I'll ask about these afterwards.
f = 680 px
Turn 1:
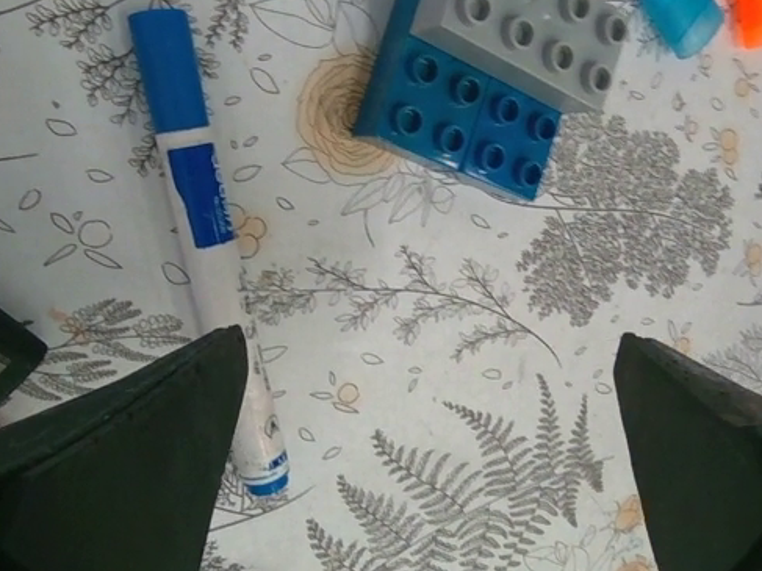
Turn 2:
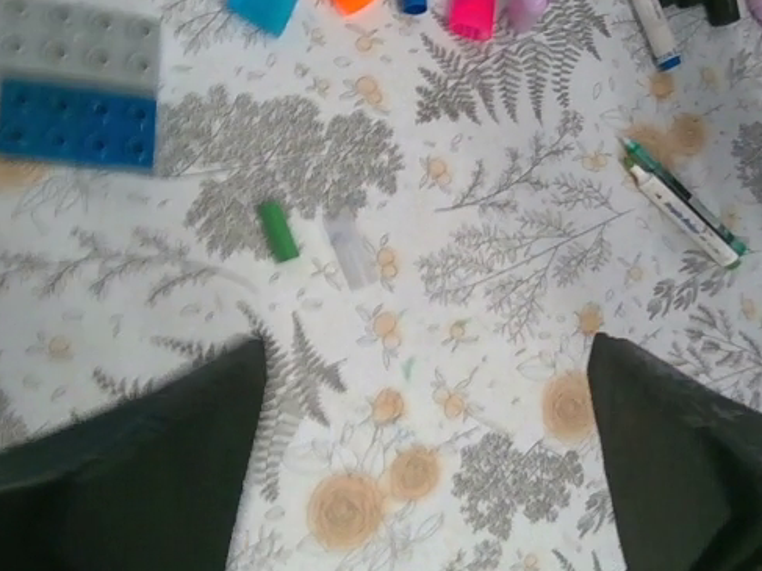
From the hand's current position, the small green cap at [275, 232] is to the left.
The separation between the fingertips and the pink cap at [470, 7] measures 29.6 centimeters.
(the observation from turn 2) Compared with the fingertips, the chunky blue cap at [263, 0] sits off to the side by 8.9 centimeters left.
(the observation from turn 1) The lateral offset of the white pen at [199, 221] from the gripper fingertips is 6.3 centimeters left.
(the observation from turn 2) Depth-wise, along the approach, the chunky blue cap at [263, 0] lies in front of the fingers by 24.6 centimeters.
